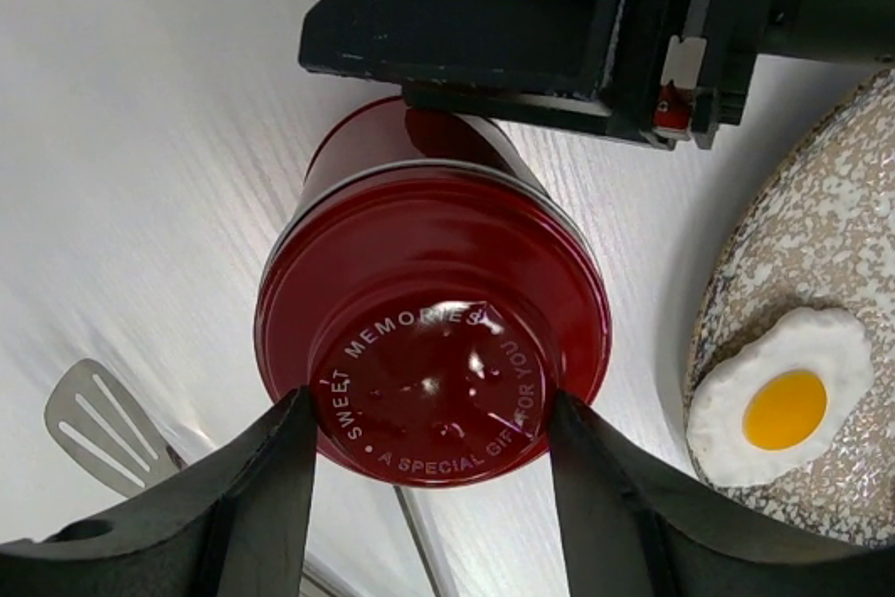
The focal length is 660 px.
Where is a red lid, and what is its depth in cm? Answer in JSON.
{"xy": [433, 301], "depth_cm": 12.8}
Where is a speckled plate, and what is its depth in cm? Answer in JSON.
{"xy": [867, 222], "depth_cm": 25.7}
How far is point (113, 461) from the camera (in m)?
0.290
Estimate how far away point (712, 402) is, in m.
0.269
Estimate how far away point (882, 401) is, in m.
0.302
